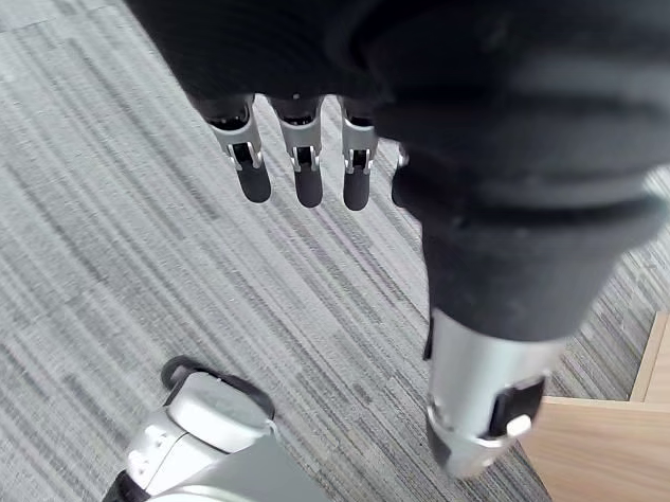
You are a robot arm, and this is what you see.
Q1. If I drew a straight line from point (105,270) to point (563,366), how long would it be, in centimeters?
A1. The real-world distance between point (105,270) and point (563,366) is approximately 106.5 cm.

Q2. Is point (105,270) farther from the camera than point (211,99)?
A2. yes

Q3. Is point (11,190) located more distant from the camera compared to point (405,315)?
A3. no

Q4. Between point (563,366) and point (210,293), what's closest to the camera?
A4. Comparing point (563,366) with point (210,293), the nearer to the camera is point (210,293).

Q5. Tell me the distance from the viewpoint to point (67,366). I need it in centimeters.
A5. The distance between the camera and point (67,366) comes out to 46.5 cm.

